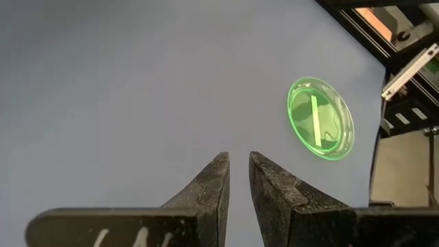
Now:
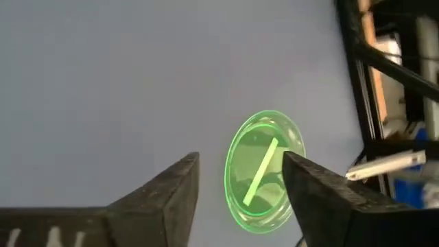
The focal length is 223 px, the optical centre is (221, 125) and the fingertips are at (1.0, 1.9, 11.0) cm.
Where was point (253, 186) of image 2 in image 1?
[317, 133]
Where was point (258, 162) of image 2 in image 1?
[311, 115]
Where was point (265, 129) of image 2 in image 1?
[303, 93]
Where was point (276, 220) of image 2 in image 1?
[347, 143]
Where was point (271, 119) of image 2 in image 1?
[304, 84]
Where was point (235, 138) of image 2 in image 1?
[288, 106]
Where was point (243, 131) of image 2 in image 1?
[290, 100]
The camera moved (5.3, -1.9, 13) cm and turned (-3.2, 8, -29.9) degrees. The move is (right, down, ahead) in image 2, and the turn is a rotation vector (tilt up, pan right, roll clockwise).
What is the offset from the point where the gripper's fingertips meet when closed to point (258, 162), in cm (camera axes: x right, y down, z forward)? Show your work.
In image 1: (311, 115)
Lens distortion: small
Without the rotation = (311, 115) rotated by (3.2, -8, 29.9) degrees = (274, 140)
Shift in y = 140 - 162 = -22 px
Pixels from centre = 140 - 125 = 15 px
Depth = (focal length * move down - pixels from centre * move ahead) / shift = (223 * (-1.9) - 15 * 13) / (-22) = (-423.7 - 195) / (-22) = -618.7 / (-22) = 28.1 cm
Right of the camera = (x - centre x) * depth / focal length = (258 - 221) * 28.1 / 223 = 4.7 cm
Down from the camera = (y - centre y) * depth / focal length = (162 - 125) * 28.1 / 223 = 4.7 cm
Offset = (right, down, depth) - fingertips = (4.7, 4.7, 28.1) - (1.0, 1.9, 11.0) = (3.7, 2.8, 17.1) cm
Between the fingers? no
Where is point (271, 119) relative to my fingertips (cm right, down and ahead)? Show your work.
In image 1: (304, 84)
Lens distortion: small, but the shift is too small to rely on once the turn is undone
Depth by eye ≈ 30.1 cm
Right of the camera = (x - centre x) * depth / focal length = (271 - 221) * 30.1 / 223 = 6.7 cm
Down from the camera = (y - centre y) * depth / focal length = (119 - 125) * 30.1 / 223 = -0.8 cm
Offset = (right, down, depth) - fingertips = (6.7, -0.8, 30.1) - (1.0, 1.9, 11.0) = (5.7, -2.7, 19.1) cm
Between the fingers? no
